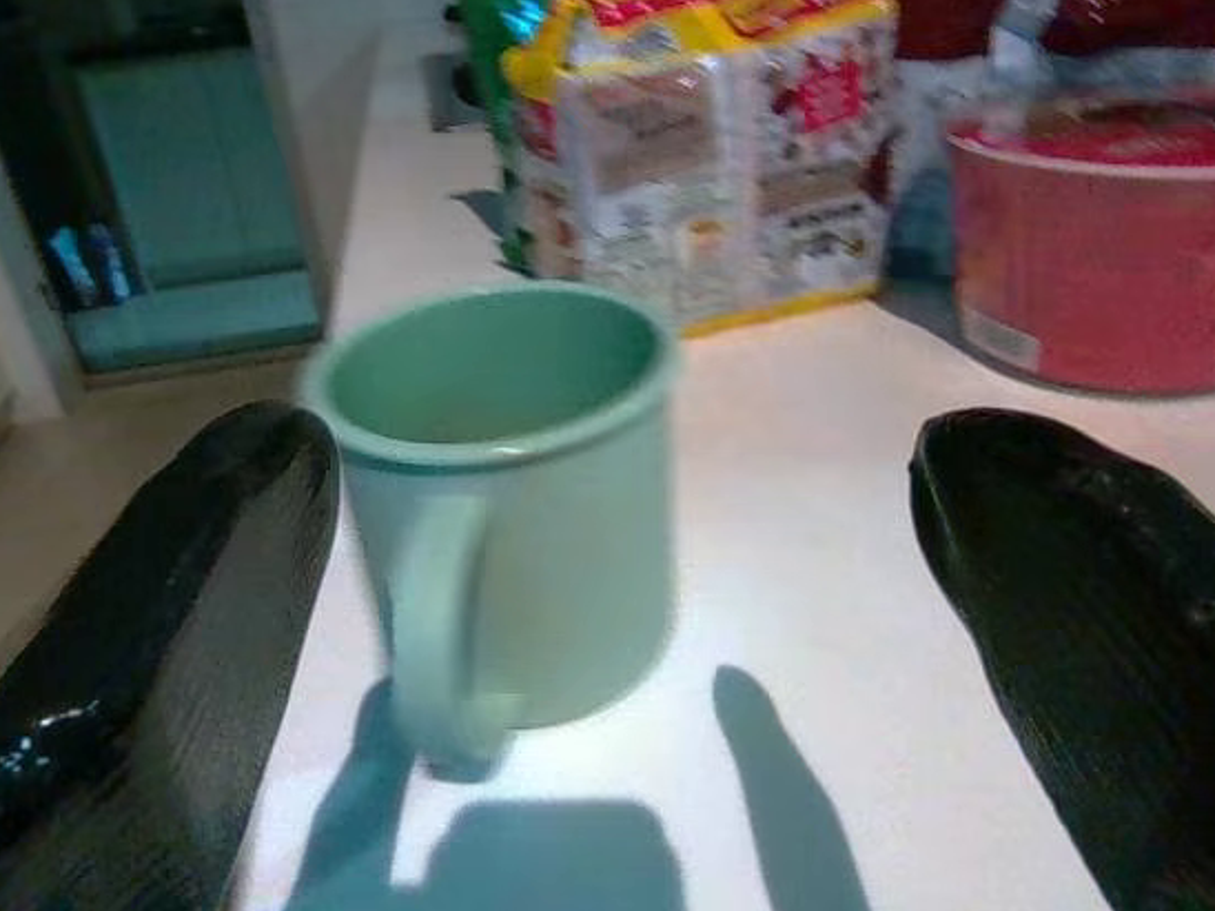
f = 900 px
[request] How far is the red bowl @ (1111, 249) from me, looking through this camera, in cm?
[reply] 26.8 centimetres
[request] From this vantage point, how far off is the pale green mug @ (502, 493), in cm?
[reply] 16.6 centimetres
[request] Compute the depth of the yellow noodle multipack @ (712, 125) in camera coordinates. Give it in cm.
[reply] 32.0 centimetres
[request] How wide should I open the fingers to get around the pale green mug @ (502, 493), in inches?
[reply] 2.7 inches
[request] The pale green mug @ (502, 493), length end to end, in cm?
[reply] 10.2 centimetres
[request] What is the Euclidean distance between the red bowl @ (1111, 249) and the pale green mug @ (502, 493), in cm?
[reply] 21.1 centimetres
